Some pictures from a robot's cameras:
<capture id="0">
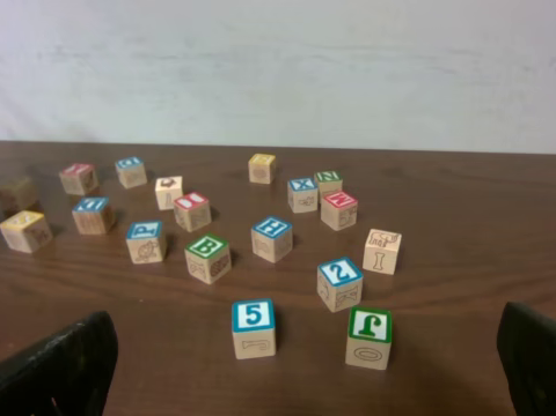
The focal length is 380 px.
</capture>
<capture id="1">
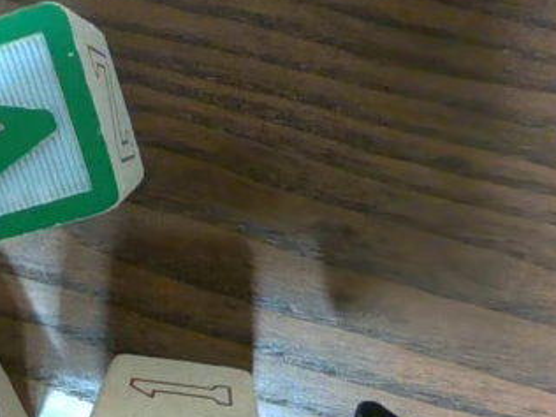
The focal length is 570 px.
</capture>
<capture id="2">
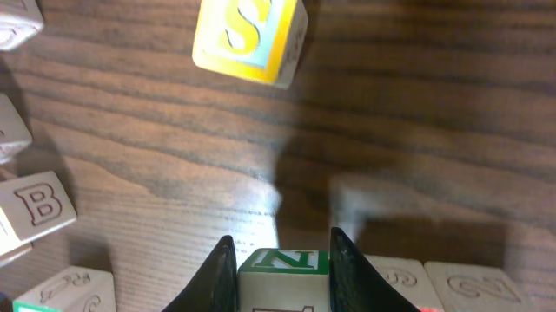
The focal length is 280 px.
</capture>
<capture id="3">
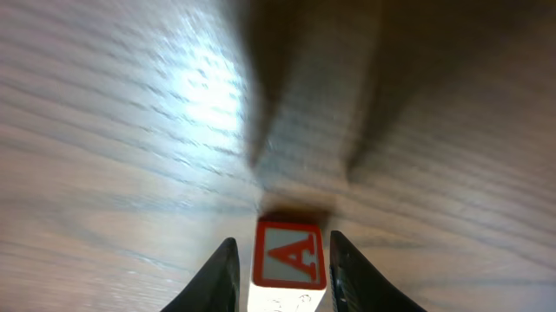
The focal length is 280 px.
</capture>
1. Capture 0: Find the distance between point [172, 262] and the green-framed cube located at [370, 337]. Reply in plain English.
The estimated distance from the green-framed cube located at [370, 337] to point [172, 262] is 21.0 centimeters.
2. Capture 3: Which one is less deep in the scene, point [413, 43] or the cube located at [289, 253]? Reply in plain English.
Of the two, point [413, 43] and the cube located at [289, 253], the one nearest the camera is point [413, 43].
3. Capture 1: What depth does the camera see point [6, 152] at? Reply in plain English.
In camera coordinates, point [6, 152] has a depth of 7.6 centimeters.
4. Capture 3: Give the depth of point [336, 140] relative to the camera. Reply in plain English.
Point [336, 140] is at a depth of 9.6 centimeters.
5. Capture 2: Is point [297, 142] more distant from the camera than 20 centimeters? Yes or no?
no
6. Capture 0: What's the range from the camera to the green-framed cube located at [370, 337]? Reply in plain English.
The estimated depth of the green-framed cube located at [370, 337] from the camera is 25.6 centimeters.
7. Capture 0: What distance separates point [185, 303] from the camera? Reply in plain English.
Along the camera's viewing axis, point [185, 303] is 33.2 centimeters out.
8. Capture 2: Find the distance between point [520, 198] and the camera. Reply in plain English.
Point [520, 198] has a depth from the camera of 10.6 centimeters.
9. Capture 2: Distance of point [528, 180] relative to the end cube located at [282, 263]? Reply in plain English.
The vector from the end cube located at [282, 263] to point [528, 180] has a length of 9.7 centimeters.
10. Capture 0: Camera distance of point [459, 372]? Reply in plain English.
The range from the camera to point [459, 372] is 26.1 centimeters.
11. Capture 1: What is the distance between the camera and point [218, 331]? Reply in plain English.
Along the camera's viewing axis, point [218, 331] is 11.6 centimeters out.
